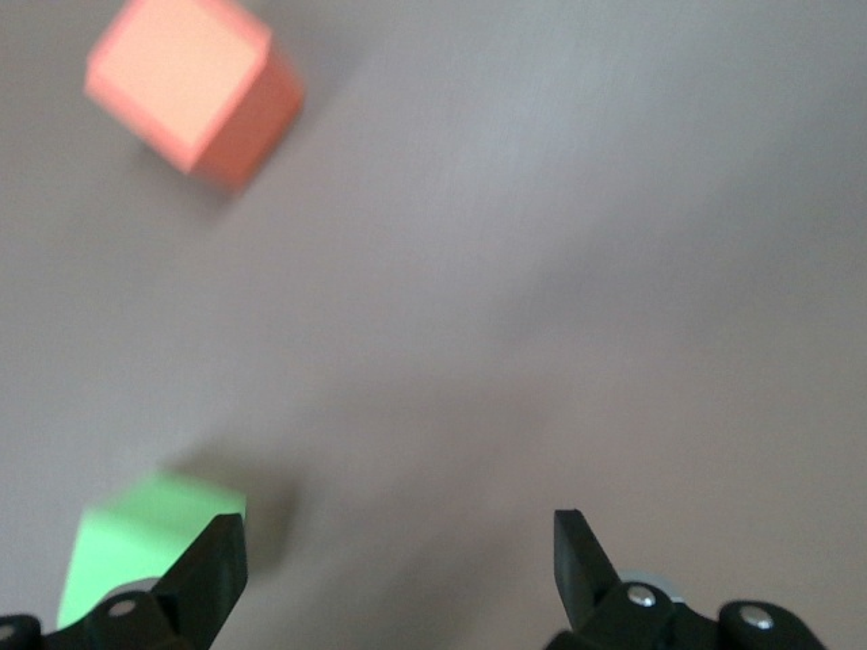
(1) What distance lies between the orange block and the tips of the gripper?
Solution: 20.5 cm
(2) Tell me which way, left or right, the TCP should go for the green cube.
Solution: left
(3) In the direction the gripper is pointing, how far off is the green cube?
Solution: 8.4 cm
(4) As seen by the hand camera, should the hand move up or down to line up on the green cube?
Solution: down
